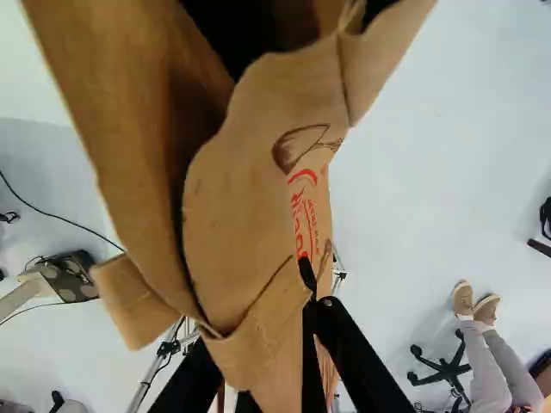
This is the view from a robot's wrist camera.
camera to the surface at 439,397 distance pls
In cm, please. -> 201.2 centimeters
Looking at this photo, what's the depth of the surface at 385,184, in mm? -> 1136 millimeters
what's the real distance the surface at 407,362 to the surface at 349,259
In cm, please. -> 128.6 centimeters
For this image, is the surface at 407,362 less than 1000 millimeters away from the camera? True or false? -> False
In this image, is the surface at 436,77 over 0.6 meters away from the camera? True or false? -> True
